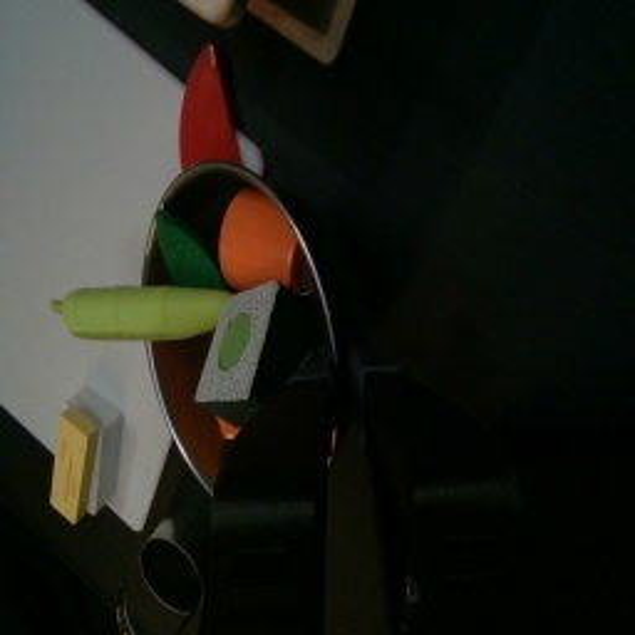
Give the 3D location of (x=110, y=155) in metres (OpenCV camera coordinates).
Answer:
(-0.118, -0.068, 0.218)

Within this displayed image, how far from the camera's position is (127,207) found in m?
0.223

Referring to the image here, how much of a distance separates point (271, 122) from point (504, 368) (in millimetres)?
140

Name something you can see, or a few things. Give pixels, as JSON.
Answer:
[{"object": "light green square", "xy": [244, 341]}, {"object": "pale green pepper", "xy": [145, 313]}]

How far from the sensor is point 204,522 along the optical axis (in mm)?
266

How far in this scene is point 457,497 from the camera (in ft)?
0.231

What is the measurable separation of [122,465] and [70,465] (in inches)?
1.33

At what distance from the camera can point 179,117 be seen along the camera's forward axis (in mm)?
202

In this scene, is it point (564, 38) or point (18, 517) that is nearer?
point (564, 38)

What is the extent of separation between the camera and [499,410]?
18.5 centimetres

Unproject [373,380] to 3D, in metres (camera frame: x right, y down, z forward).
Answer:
(0.015, 0.014, 0.111)

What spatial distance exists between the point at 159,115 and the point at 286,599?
0.197 metres

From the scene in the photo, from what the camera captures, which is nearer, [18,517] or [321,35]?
[321,35]

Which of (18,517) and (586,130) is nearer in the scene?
(586,130)

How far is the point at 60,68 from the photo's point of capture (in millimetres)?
214

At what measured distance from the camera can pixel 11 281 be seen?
0.268 meters

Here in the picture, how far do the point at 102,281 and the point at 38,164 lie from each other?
0.211ft

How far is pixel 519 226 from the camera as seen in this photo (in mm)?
163
